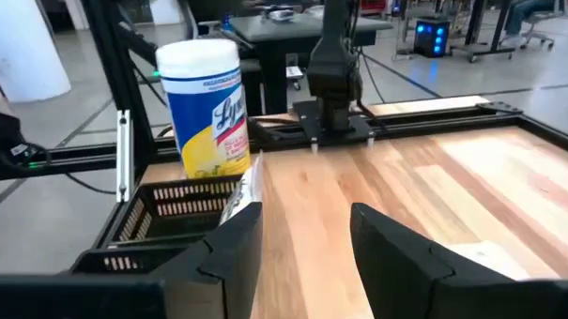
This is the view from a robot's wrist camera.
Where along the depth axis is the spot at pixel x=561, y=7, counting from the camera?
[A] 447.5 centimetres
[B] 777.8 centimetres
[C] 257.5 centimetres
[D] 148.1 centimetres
[A]
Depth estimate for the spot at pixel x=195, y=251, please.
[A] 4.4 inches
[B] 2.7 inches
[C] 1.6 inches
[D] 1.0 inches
[B]
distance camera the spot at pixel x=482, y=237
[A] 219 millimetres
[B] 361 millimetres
[B]
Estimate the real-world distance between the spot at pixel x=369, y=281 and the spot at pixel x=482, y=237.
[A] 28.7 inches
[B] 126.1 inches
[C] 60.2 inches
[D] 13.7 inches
[D]
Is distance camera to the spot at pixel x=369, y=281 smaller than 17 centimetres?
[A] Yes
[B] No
[A]
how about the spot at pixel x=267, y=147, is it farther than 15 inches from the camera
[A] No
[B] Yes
[B]
